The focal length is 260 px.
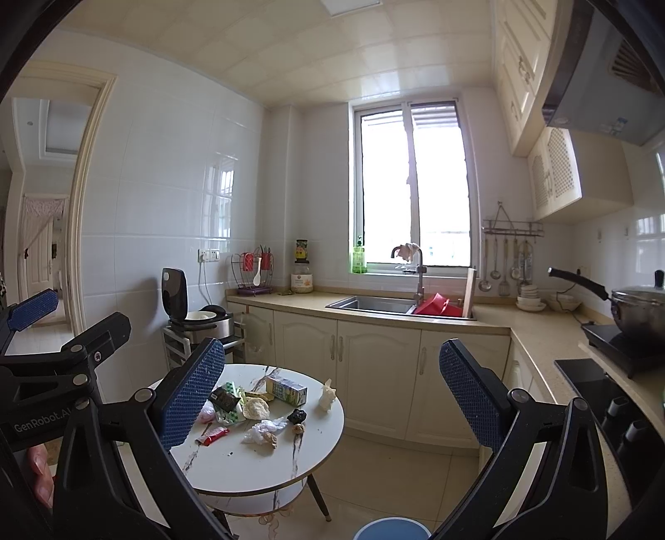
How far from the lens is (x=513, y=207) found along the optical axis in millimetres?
1156

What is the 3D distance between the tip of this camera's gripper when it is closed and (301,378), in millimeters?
595

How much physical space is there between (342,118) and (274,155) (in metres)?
0.560

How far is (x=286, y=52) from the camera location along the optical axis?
108.3 cm

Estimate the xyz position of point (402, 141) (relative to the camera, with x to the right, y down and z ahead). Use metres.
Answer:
(0.500, -0.868, 1.551)

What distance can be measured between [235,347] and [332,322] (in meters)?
0.536

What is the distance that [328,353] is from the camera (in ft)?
3.829

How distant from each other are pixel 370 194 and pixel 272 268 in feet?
2.665

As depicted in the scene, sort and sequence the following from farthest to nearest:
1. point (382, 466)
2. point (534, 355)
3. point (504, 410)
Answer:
point (382, 466)
point (534, 355)
point (504, 410)

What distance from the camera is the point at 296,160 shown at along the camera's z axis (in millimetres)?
1736

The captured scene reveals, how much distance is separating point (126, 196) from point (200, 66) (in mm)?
945

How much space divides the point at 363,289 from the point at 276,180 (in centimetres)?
94.6

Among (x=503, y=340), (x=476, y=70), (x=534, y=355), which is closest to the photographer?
(x=534, y=355)

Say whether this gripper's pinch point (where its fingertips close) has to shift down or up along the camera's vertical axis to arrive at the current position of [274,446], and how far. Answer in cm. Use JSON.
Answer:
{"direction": "down", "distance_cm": 28.1}

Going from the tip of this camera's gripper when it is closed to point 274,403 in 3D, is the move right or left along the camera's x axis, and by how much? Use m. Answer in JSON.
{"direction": "left", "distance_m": 0.126}

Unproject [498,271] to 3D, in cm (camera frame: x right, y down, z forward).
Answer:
(94.9, 1.7, 121.8)

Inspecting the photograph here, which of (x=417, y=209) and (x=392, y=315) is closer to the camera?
(x=392, y=315)

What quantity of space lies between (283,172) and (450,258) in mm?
1230

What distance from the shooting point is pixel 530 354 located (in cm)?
53.4

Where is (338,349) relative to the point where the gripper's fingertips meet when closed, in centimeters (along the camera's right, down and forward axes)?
(4.0, 33.7, 101.4)

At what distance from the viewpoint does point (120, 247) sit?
0.903 m

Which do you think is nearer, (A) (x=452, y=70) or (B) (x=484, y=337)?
(B) (x=484, y=337)

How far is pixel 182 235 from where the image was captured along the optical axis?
121.7 centimetres

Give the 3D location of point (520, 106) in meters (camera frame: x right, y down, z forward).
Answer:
(0.863, -0.728, 0.739)

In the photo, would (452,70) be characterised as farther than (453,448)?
Yes

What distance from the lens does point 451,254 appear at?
1.438 metres

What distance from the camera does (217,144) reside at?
1.381m
